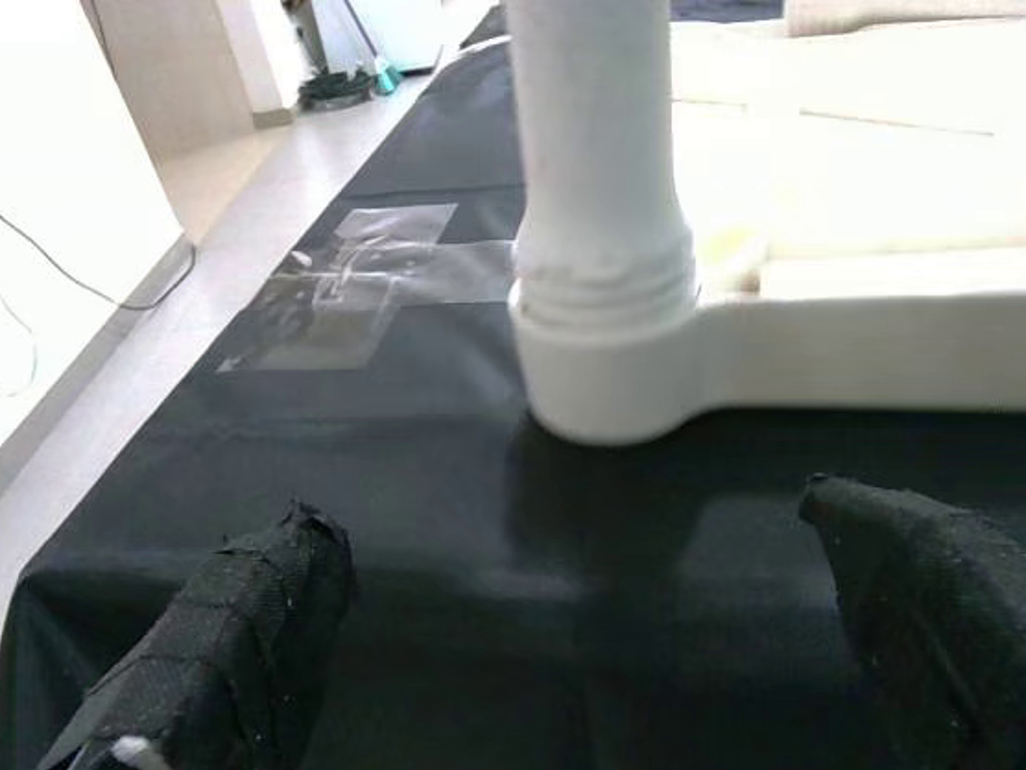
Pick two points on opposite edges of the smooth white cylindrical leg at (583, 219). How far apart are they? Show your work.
Actual size ≈ 4.5 cm
Endpoints: (522, 223), (681, 215)
Size in the image = √((681 − 522)² + (223 − 215)²) = 159 px
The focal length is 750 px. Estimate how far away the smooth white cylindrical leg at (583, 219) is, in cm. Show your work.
Depth = focal length × actual size / size in the image = 750 × 4.5 / 159 = 21.2 cm
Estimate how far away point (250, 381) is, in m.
0.29
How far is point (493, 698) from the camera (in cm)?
20.3
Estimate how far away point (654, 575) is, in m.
0.19
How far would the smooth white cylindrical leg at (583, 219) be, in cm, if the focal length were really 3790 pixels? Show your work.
Depth = focal length × actual size / size in the image = 3790 × 4.5 / 159 = 107.3 cm
